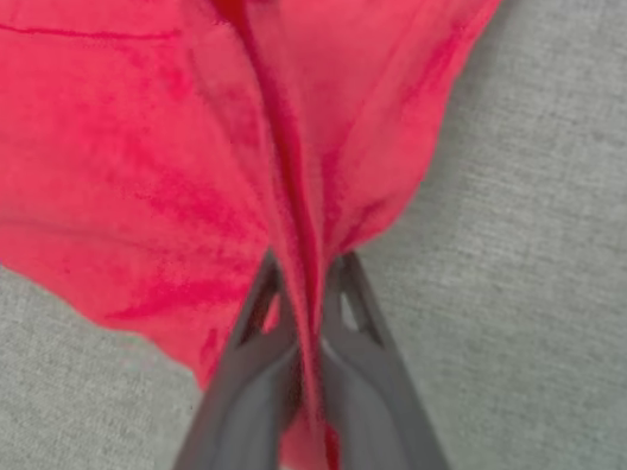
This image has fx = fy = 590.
From the lens, the surface at (418, 279) is about 14.9 centimeters away.
The camera sees the surface at (33, 328) at a depth of 16.6 centimeters.
The vector from the surface at (33, 328) to the surface at (418, 279) has a length of 11.0 centimeters.
Seen from the camera, the surface at (546, 236) lies at a depth of 14.6 centimeters.
A string stretched from the surface at (157, 199) to the surface at (442, 286) would measure 7.8 centimeters.
As far as I can tell, the surface at (157, 199) is 15.4 centimeters from the camera.
Seen from the camera, the surface at (442, 286) lies at a depth of 14.9 centimeters.
The camera's distance to the surface at (86, 408) comes out to 16.2 centimeters.
